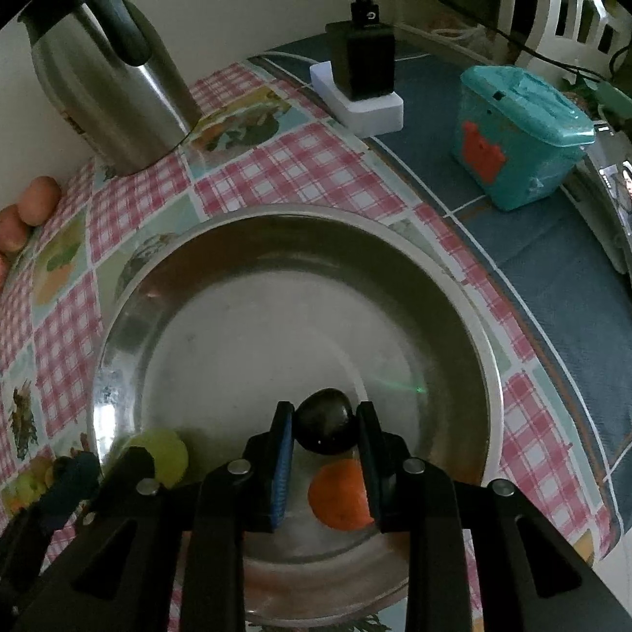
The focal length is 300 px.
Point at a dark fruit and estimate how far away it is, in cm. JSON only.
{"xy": [324, 422], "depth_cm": 11.0}
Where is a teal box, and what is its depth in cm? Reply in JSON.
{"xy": [519, 137], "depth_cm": 11.0}
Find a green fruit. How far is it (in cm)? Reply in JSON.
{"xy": [168, 453], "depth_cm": 13.8}
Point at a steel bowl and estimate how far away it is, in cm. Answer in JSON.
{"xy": [265, 306], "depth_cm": 17.3}
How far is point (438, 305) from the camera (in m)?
0.133
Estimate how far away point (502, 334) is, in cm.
15.1
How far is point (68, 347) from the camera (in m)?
0.195
